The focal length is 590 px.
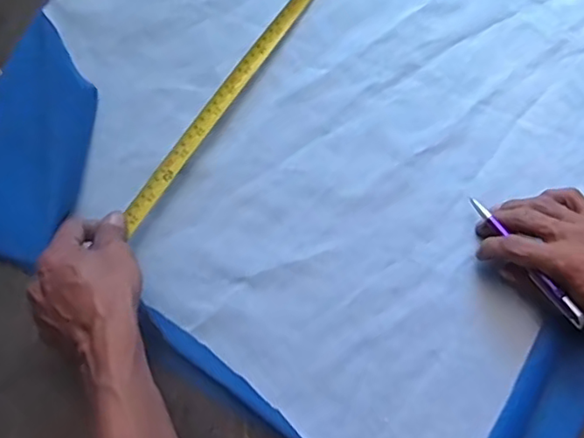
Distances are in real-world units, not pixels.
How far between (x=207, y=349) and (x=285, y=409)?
88 mm

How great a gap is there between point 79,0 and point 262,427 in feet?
1.46

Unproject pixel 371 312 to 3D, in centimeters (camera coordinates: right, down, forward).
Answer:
(7.7, 8.6, 56.0)

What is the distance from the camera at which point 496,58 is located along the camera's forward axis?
0.56 metres

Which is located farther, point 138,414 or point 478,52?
point 478,52

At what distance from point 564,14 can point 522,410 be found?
0.38 metres

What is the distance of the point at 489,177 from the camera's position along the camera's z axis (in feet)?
1.83

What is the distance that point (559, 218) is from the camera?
0.49m

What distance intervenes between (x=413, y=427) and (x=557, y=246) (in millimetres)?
210

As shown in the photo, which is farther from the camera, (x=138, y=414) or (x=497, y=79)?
(x=497, y=79)

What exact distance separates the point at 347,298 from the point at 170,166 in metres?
0.21

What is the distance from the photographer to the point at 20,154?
1.914 feet

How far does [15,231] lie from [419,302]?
1.255ft

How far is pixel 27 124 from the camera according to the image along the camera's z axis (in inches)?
23.03

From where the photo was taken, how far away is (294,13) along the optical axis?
0.56 meters

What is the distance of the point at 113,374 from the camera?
1.394 ft

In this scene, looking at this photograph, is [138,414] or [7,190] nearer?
[138,414]

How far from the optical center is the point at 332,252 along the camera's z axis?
1.851ft

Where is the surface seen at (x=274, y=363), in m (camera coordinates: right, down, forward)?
(-0.013, 0.129, 0.559)

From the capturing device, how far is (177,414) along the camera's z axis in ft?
1.86

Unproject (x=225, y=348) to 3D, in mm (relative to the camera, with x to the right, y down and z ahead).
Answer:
(-59, 115, 559)
